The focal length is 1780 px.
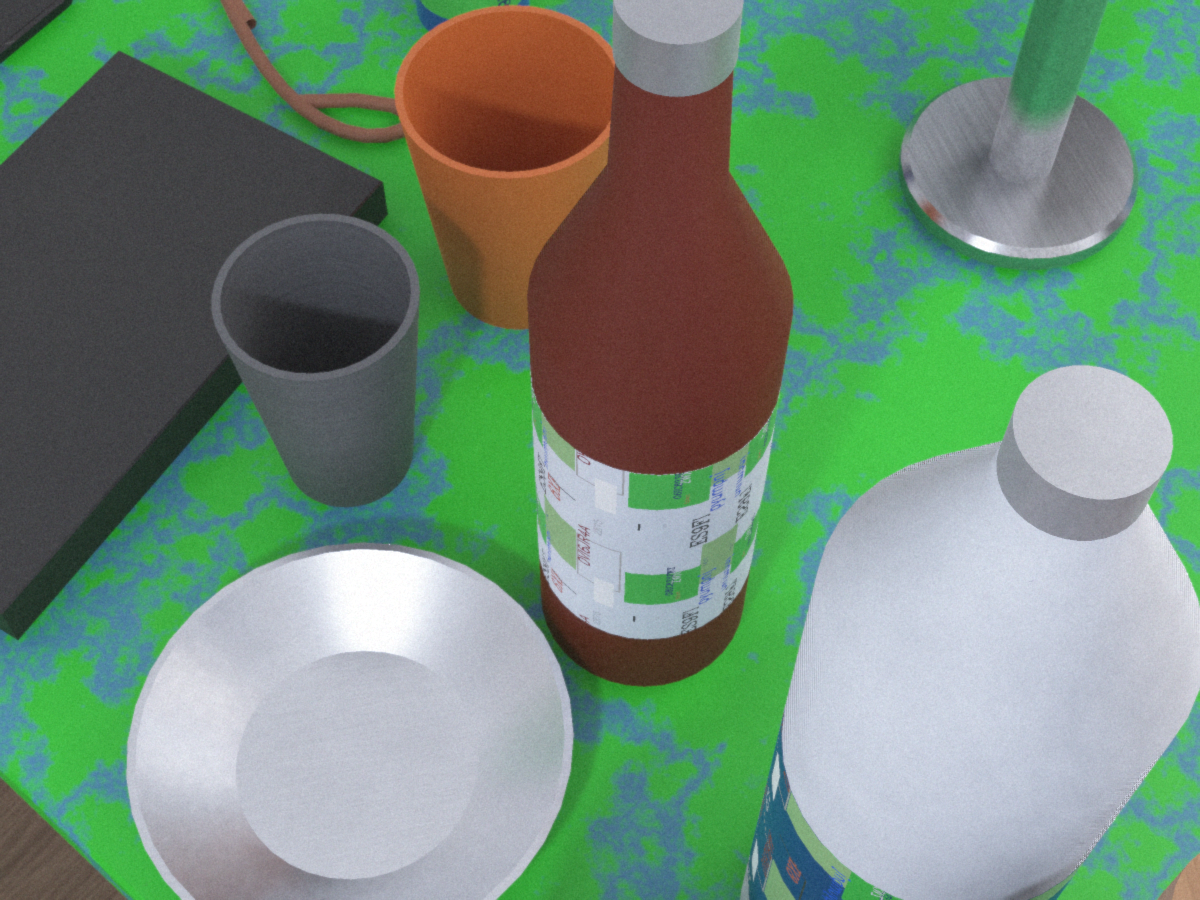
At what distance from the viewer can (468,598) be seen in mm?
641

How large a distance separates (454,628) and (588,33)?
22.7 cm

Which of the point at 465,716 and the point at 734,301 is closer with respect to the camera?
the point at 734,301

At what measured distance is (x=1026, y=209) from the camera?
0.74m

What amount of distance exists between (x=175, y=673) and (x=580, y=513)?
0.17 metres

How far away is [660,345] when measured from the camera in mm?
476

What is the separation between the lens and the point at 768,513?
26.92 inches

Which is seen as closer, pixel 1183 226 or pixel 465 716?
pixel 465 716

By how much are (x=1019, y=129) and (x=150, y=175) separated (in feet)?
1.18

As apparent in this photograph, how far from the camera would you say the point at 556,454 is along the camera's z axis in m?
0.54

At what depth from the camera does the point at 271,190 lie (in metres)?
0.74

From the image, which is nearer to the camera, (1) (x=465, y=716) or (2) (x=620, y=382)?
(2) (x=620, y=382)

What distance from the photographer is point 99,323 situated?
0.70m

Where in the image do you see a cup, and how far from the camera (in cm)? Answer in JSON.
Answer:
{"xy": [504, 121], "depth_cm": 71.3}

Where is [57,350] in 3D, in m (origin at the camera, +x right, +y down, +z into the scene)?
(-0.211, -0.039, 0.693)

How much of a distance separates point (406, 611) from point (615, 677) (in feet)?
0.26

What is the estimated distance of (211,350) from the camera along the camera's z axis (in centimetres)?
69.4

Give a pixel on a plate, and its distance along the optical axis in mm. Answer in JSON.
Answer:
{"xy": [351, 734], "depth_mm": 631}

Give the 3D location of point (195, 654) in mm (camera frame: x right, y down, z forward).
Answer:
(-143, 72, 629)
